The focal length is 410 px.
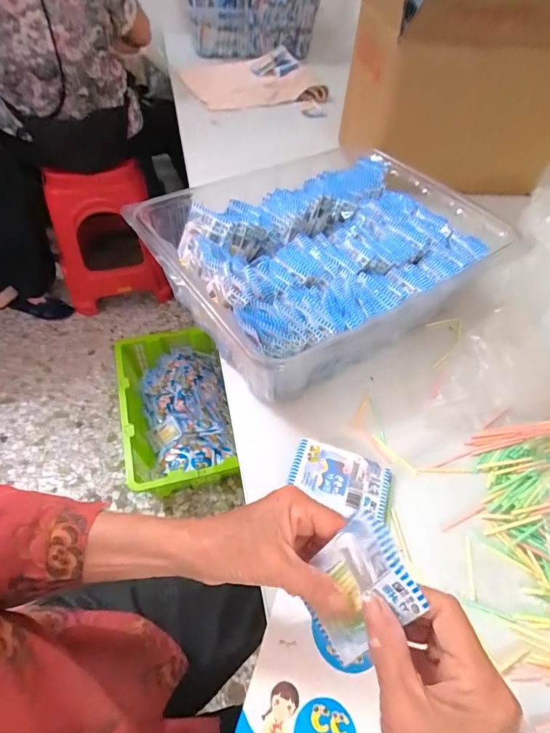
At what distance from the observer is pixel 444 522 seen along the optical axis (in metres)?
0.437

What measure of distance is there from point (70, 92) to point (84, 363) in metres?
0.734

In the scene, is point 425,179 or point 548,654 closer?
point 548,654

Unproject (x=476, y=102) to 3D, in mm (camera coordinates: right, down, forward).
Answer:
(363, -475, 735)

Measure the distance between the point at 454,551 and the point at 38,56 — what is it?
1132 mm

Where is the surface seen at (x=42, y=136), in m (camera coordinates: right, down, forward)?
(-0.579, -0.573, 1.018)

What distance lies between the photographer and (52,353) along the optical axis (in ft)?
4.301

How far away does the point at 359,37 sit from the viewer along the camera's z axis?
0.933 meters

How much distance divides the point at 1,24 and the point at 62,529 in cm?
97.7

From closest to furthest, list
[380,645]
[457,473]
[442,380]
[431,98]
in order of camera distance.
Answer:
1. [380,645]
2. [457,473]
3. [442,380]
4. [431,98]

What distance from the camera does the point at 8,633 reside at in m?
0.273

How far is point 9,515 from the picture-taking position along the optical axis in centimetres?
29.8

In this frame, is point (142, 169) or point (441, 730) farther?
point (142, 169)

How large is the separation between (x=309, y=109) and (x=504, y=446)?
37.51 inches

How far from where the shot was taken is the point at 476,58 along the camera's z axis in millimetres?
659

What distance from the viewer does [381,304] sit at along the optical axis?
51.1 centimetres

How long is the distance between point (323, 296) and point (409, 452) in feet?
0.715

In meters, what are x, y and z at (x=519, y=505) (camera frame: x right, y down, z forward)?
(0.262, 0.149, 0.439)

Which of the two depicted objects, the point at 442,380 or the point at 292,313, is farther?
the point at 442,380

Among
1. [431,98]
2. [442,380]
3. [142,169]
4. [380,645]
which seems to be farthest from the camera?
[142,169]

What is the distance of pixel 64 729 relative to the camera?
256 millimetres

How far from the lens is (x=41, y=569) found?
29.5 cm

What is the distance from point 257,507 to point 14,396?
3.967 feet
